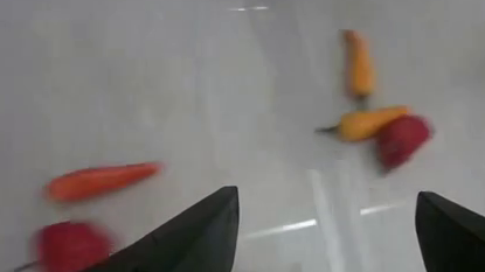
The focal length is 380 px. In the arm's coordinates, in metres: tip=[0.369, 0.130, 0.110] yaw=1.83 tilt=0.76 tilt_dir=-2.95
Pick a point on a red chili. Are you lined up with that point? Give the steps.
Red chili: pixel (102, 180)
Going straight down, the gripper lands at: (300, 251)
Offset right in the image: about -0.109 m
Offset up in the image: about 0.032 m
Image right, in the arm's axes = (cos(yaw), sin(yaw)) = (cos(1.83), sin(1.83)) = (-0.256, 0.967)
Image up, in the arm's axes = (-sin(yaw), cos(yaw)) = (-0.967, -0.256)
Move = offset right * image right + offset up * image up = -0.109 * (-0.256, 0.967) + 0.032 * (-0.967, -0.256) = (-0.003, -0.114) m
Goal = tip + move = (0.369, 0.130) + (-0.003, -0.114) = (0.366, 0.016) m
Length of the move = sqrt((-0.003)^2 + (-0.114)^2) = 0.114 m
Lined up (within 0.02 m)? 0.114 >= 0.02, so no
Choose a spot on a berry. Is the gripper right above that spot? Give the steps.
Berry: pixel (68, 244)
Going straight down, the gripper lands at: (300, 251)
Offset right in the image: about -0.115 m
Offset up in the image: about -0.003 m
Image right, in the arm's axes = (cos(yaw), sin(yaw)) = (cos(1.83), sin(1.83)) = (-0.256, 0.967)
Image up, in the arm's axes = (-sin(yaw), cos(yaw)) = (-0.967, -0.256)
Move = offset right * image right + offset up * image up = -0.115 * (-0.256, 0.967) + (-0.003) * (-0.967, -0.256) = (0.032, -0.110) m
Goal = tip + move = (0.369, 0.130) + (0.032, -0.110) = (0.401, 0.020) m
Length of the move = sqrt(0.032^2 + (-0.110)^2) = 0.115 m
Lined up (within 0.02 m)? 0.115 >= 0.02, so no
